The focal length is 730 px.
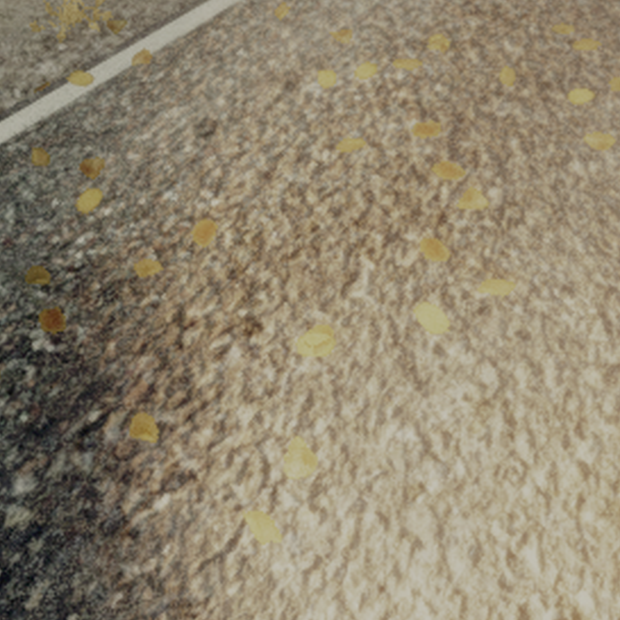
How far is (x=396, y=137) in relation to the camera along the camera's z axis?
3.72 metres

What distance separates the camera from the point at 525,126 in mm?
3721

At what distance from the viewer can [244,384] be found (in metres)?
3.07

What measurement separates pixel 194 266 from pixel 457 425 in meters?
1.34

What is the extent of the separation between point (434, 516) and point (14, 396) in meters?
1.71

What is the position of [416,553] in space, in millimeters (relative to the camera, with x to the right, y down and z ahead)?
(376, 808, 2759)

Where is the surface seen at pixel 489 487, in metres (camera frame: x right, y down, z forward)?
(0.66, 0.62, 2.86)

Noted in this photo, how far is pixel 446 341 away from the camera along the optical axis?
3.13 meters

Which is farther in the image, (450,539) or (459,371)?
(459,371)

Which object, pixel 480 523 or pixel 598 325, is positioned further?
pixel 598 325

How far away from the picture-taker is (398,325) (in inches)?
125

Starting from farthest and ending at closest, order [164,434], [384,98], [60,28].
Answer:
[60,28] > [384,98] > [164,434]

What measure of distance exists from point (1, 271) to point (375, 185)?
1.80 metres

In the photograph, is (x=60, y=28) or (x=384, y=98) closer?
(x=384, y=98)

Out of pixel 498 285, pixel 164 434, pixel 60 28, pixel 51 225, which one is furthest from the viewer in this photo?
pixel 60 28

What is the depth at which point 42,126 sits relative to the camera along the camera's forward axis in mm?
3889

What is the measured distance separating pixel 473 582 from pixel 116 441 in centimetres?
139

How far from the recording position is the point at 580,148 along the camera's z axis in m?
3.63

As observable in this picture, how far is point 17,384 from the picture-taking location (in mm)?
3120

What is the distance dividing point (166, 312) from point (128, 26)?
7.52 ft

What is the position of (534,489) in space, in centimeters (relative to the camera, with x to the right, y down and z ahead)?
(83, 62, 285)

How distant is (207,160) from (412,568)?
2094 millimetres

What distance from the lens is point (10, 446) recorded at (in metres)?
3.00
